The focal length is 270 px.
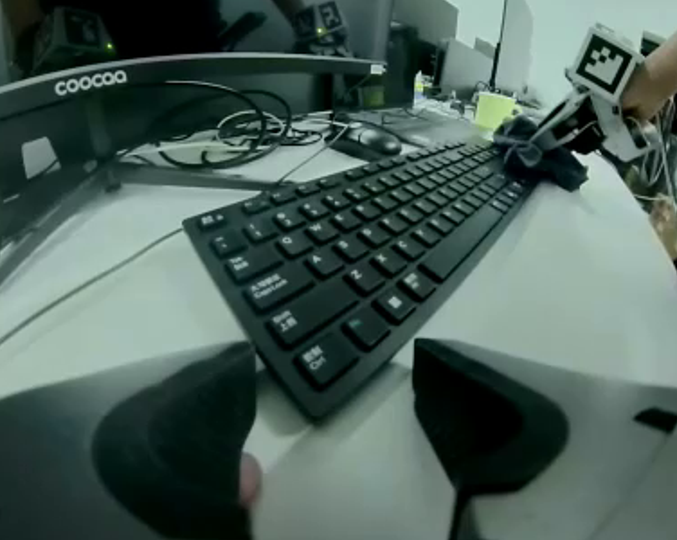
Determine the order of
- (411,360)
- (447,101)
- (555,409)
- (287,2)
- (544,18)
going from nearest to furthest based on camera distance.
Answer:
(555,409) → (411,360) → (287,2) → (447,101) → (544,18)

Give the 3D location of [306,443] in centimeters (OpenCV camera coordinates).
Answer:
(-1.1, 6.3, 9.4)

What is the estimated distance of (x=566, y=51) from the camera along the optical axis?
157.5cm

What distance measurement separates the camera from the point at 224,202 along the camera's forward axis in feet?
0.69

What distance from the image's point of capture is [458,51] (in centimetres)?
74.1

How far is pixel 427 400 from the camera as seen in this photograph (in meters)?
0.09

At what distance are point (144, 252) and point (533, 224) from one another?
0.32m

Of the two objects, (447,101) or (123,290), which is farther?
(447,101)

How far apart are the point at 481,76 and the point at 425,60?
0.60 metres

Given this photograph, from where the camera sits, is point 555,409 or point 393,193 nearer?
point 555,409

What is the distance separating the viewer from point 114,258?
150 millimetres

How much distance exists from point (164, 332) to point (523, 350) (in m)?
0.18

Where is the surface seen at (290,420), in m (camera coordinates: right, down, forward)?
(-0.017, 0.057, 0.099)

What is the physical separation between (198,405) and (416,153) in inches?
10.97

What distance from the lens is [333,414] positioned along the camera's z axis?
10.2 centimetres

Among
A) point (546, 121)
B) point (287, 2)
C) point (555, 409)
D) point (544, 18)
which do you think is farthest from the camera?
point (544, 18)

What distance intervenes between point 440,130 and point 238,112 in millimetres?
366

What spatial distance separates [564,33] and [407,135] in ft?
9.84

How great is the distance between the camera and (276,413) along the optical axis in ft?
0.33

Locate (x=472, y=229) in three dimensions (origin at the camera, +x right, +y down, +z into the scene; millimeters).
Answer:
(94, -26, 178)

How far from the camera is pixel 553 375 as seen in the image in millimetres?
54

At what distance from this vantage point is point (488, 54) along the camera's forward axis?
38.35 inches

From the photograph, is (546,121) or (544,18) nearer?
(546,121)
